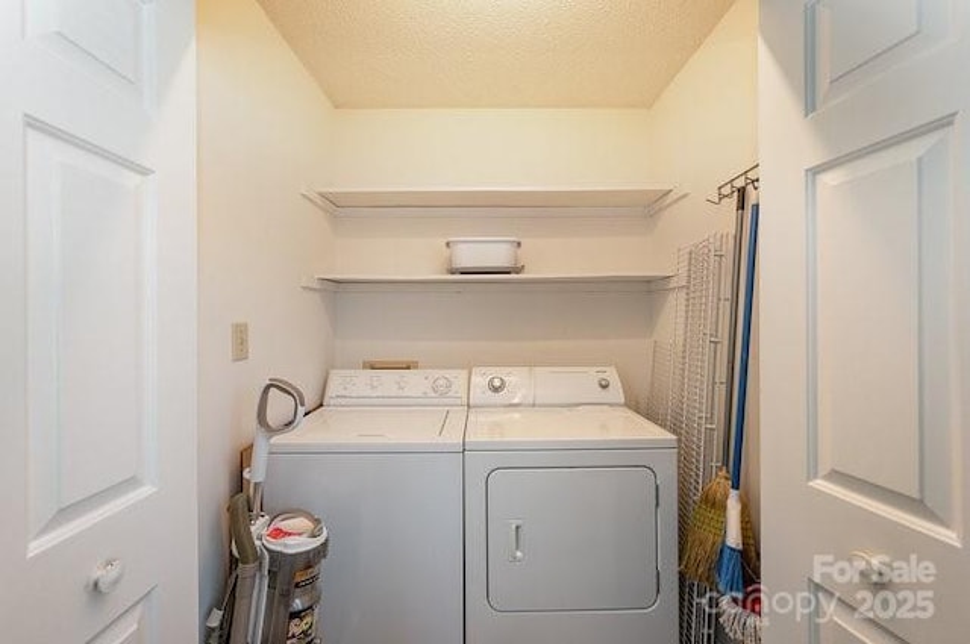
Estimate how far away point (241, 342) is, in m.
1.568
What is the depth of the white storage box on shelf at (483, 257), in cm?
224.0
